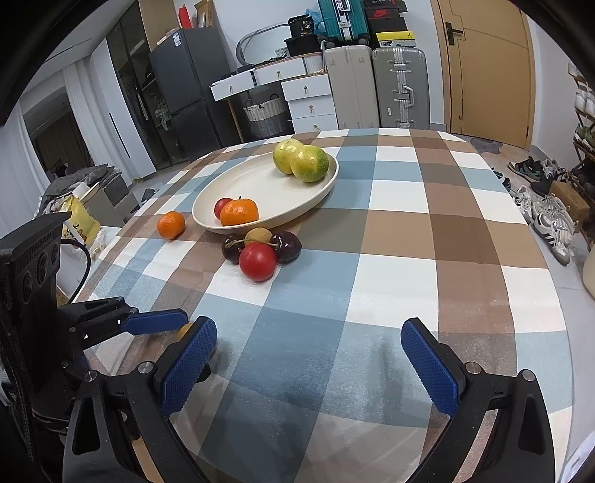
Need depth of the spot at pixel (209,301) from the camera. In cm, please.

20.5 cm.

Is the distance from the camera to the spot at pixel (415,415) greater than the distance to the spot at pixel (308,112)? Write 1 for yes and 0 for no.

0

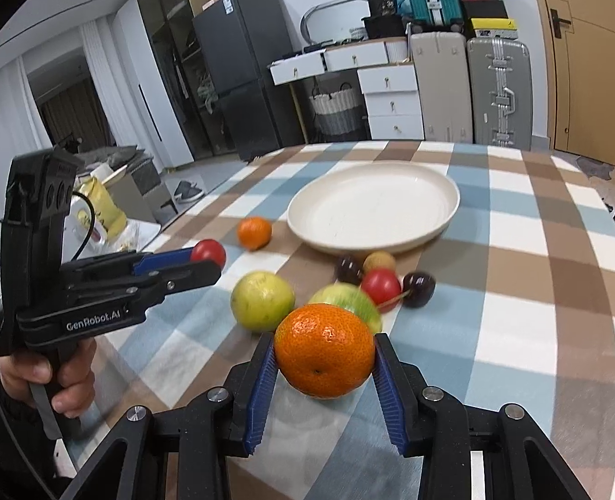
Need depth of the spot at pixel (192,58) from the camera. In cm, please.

222.6 cm.

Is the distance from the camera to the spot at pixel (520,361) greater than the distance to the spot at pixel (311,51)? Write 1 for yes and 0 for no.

0

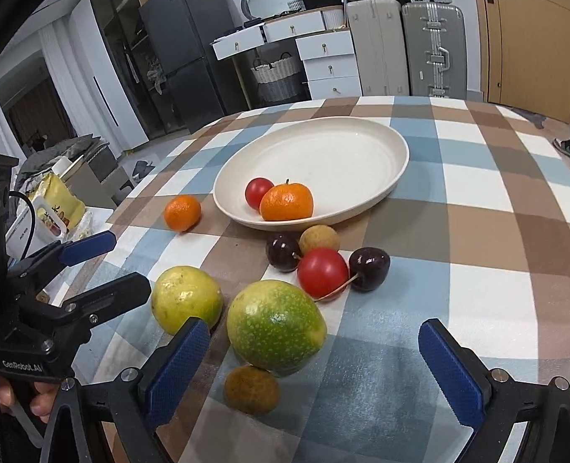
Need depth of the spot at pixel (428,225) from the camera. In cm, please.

19.2 cm.

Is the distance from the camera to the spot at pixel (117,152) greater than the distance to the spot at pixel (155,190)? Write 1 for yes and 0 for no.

1

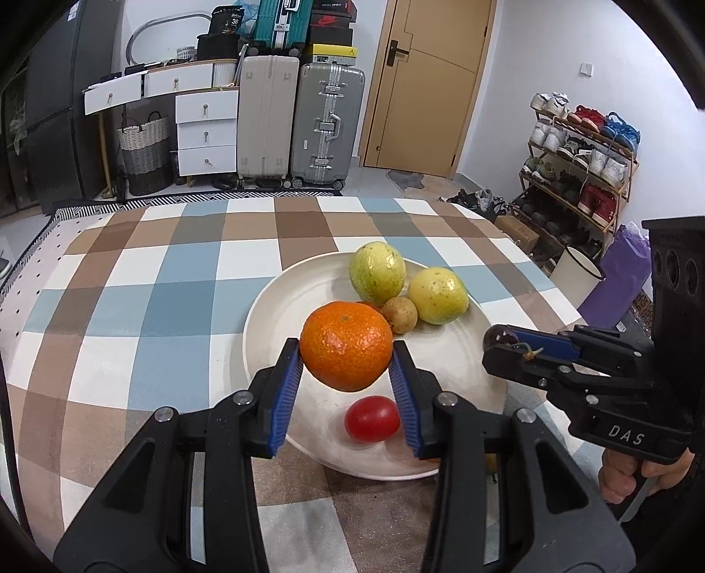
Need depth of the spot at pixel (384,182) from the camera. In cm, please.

212.0 cm.

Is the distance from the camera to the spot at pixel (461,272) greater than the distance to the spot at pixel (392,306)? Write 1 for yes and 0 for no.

1

